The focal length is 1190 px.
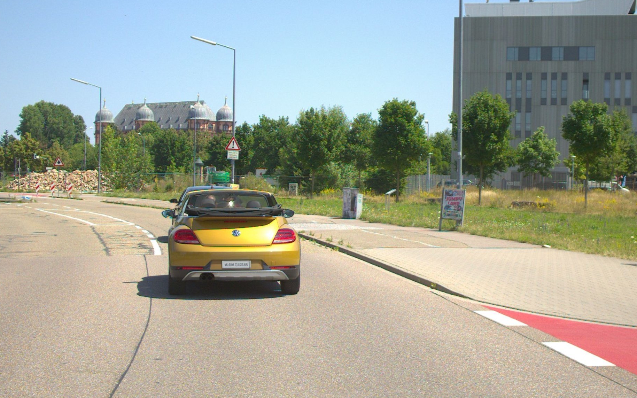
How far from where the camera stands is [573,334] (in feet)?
40.5

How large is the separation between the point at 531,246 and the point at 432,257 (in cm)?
447

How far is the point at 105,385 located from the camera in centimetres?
922

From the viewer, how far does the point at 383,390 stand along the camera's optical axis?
9070mm

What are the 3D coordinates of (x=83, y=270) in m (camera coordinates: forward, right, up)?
(20.63, -4.07, -1.23)

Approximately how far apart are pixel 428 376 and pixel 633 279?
9085 mm

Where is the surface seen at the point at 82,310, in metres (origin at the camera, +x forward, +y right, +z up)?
(14.52, -2.87, -1.35)

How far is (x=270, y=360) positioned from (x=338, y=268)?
1060 cm

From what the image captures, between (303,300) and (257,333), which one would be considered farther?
(303,300)

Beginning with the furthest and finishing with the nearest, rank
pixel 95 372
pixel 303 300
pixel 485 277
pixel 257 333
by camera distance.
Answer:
1. pixel 485 277
2. pixel 303 300
3. pixel 257 333
4. pixel 95 372

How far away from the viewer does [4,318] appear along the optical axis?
1362 centimetres

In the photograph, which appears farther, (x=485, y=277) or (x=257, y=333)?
(x=485, y=277)

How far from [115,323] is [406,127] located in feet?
219

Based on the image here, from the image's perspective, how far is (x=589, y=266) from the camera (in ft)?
66.0

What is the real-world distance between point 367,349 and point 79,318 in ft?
13.0

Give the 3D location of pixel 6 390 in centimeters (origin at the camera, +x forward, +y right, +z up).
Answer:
(892, -233, -142)

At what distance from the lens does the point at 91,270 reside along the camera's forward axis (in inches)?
811

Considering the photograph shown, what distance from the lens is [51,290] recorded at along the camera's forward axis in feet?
56.3

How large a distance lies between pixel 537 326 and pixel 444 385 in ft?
13.5

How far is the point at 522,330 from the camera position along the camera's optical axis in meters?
12.7

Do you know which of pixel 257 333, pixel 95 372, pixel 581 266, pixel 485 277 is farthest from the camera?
pixel 581 266

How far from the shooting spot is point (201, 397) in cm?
876

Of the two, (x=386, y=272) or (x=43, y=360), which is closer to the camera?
(x=43, y=360)
